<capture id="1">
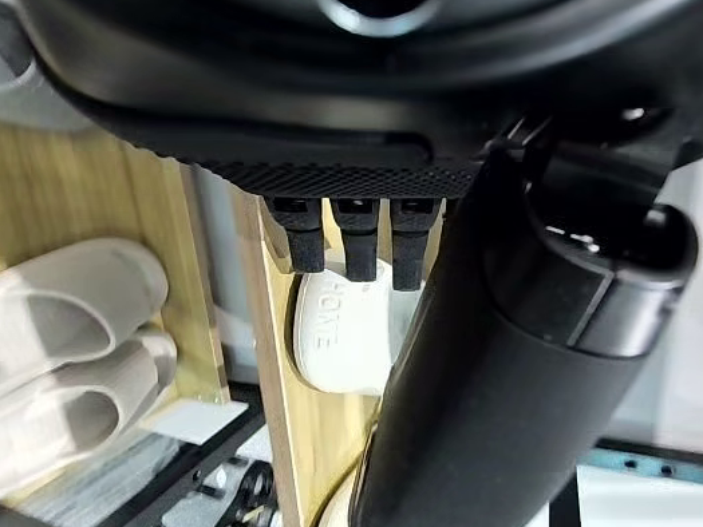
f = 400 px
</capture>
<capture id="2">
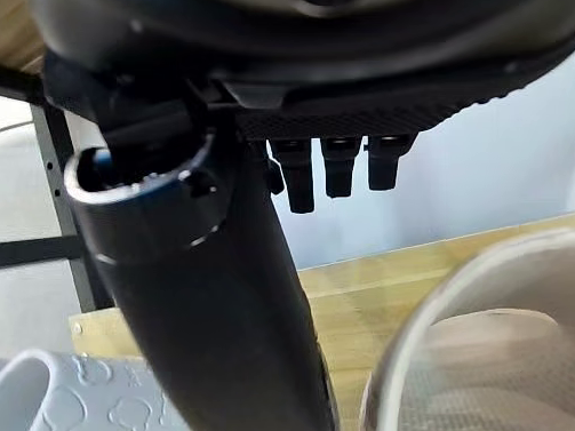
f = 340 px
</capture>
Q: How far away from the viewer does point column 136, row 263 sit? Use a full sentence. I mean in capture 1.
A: The distance between the lens and point column 136, row 263 is 464 mm.
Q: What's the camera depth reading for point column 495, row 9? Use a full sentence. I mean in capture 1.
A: The camera is separated from point column 495, row 9 by 38 mm.
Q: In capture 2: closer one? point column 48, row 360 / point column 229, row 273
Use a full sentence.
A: For point column 48, row 360 versus point column 229, row 273, closer to the camera is point column 229, row 273.
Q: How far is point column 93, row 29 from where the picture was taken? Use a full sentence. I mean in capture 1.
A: Seen from the camera, point column 93, row 29 lies at a depth of 46 mm.
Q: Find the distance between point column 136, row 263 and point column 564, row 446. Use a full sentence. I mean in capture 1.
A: The estimated distance from point column 564, row 446 to point column 136, row 263 is 486 mm.
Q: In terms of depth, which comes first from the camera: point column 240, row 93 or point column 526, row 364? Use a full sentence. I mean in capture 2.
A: Comparing point column 240, row 93 with point column 526, row 364, the nearer to the camera is point column 240, row 93.
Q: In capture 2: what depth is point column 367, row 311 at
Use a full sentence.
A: The estimated depth of point column 367, row 311 from the camera is 206 mm.
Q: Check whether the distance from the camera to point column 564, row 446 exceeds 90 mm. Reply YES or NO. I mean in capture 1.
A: NO
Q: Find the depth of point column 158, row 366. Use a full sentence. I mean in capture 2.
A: Point column 158, row 366 appears at a camera distance of 66 mm.
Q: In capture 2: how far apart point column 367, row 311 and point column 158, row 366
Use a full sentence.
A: The distance separating point column 367, row 311 and point column 158, row 366 is roughly 161 mm.
